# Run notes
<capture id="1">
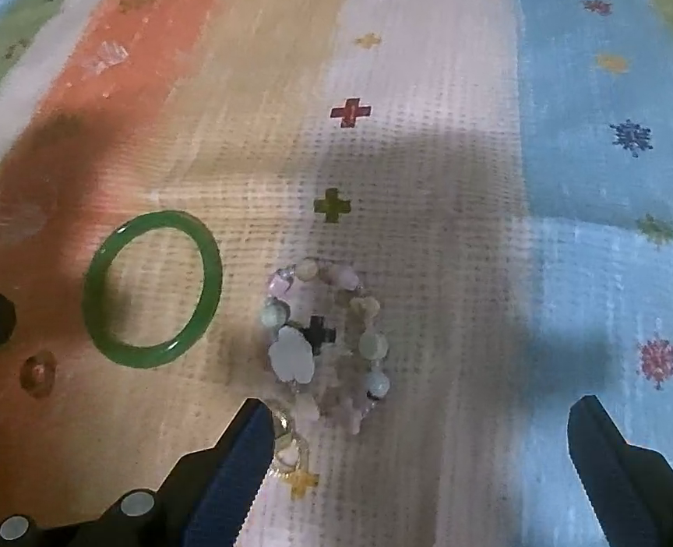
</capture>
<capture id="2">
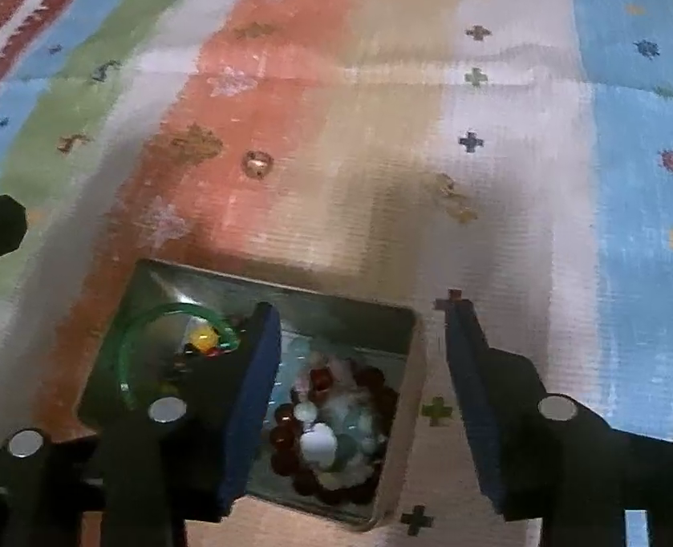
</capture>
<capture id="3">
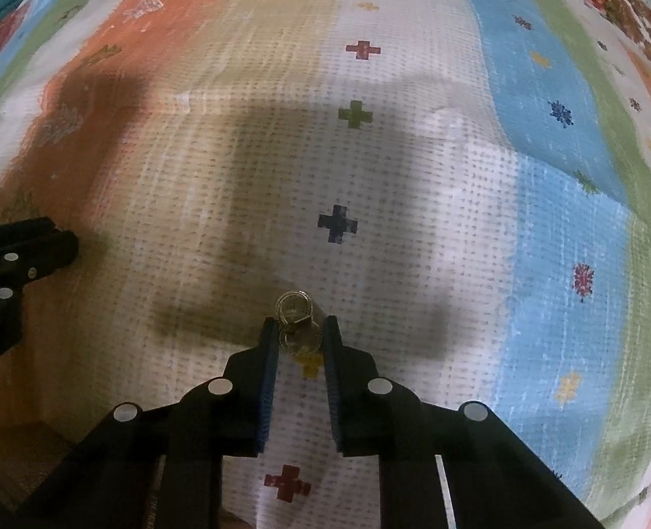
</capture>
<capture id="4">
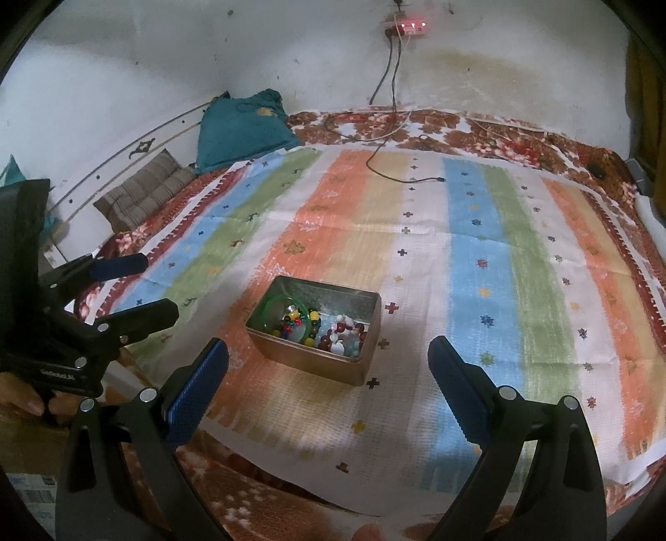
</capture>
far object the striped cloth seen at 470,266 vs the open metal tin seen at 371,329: The striped cloth
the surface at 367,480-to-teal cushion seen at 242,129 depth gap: 67 cm
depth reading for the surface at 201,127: 94 cm
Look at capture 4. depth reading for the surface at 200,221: 59 cm
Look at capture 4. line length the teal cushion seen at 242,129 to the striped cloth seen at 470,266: 94 cm
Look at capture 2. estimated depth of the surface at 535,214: 27 cm
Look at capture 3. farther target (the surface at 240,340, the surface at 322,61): The surface at 322,61
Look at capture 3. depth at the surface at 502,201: 13 cm
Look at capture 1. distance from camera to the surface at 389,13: 26 cm
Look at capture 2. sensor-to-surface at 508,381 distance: 9 cm
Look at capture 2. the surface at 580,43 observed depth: 32 cm
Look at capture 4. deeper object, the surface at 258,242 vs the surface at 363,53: The surface at 363,53
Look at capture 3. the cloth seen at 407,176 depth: 13 cm
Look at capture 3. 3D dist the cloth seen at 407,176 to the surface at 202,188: 9 cm
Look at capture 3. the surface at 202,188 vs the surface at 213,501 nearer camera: The surface at 213,501
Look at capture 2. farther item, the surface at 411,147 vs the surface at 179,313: The surface at 411,147
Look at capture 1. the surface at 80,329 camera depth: 21 cm
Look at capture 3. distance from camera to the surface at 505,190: 13 cm
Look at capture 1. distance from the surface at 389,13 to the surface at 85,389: 26 cm
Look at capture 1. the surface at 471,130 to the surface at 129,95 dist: 20 cm
